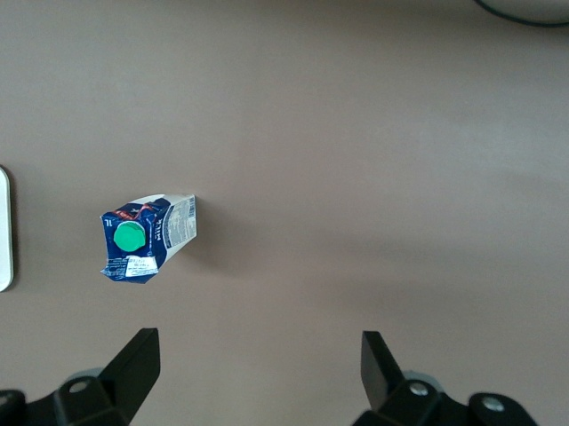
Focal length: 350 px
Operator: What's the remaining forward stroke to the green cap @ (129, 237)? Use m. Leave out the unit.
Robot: 0.208
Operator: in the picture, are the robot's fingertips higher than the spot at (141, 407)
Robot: yes
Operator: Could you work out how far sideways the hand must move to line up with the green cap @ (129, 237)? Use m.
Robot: left by 0.156
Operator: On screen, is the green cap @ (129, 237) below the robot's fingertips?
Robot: no
